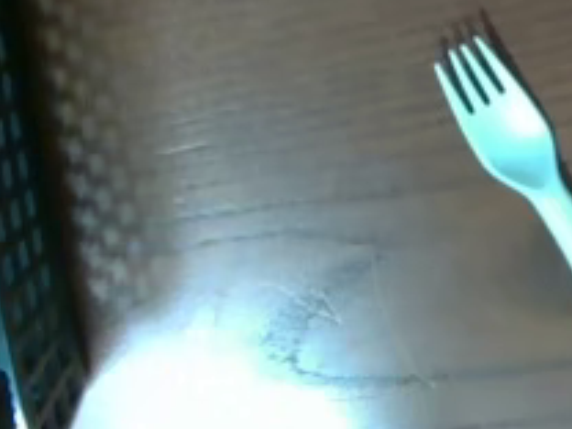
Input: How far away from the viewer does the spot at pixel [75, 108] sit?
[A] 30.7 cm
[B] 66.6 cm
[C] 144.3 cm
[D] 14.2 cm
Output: A
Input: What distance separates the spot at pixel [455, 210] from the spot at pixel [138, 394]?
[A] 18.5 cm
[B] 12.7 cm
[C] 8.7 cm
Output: B
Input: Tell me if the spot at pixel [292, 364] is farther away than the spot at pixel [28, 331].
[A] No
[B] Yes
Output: B
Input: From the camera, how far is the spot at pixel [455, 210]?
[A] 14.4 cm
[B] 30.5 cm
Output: B
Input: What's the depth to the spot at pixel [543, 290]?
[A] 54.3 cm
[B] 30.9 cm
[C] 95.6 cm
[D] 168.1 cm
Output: B
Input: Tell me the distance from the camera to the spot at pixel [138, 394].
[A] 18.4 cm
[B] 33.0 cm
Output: B
